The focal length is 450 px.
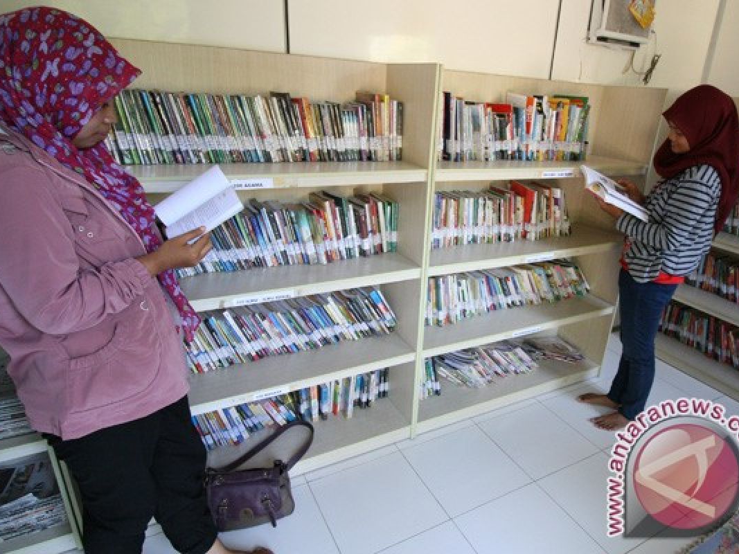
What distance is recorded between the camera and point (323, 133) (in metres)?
1.82

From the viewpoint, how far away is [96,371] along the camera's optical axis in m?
1.06

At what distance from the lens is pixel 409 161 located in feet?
6.38

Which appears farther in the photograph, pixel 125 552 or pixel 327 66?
pixel 327 66

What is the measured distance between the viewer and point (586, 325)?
9.74 ft

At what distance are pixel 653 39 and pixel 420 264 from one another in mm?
2279

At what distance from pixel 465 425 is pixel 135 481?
1.74m

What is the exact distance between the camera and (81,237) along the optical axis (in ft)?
3.28

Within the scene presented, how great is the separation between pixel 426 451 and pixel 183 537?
1211 mm

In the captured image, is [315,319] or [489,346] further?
[489,346]

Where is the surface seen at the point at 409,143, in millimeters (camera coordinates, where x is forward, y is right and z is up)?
(1919, 170, 570)

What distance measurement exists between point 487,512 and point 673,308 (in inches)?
90.0

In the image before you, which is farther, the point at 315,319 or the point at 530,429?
the point at 530,429

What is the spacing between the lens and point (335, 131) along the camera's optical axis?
1840 millimetres

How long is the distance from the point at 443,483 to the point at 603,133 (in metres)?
2.14

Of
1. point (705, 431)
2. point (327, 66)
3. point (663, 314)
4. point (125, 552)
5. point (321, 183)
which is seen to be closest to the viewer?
point (125, 552)

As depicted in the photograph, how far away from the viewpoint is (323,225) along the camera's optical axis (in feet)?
6.29

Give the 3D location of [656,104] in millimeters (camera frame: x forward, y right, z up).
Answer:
(2358, 1469, 887)

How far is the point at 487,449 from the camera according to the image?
90.8 inches

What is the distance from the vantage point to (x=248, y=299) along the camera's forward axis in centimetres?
163

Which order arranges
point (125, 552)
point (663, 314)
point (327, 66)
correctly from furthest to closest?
point (663, 314), point (327, 66), point (125, 552)

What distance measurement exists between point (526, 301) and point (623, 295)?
1.69 ft

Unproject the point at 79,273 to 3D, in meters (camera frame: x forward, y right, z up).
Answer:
(0.97, -0.65, 0.01)
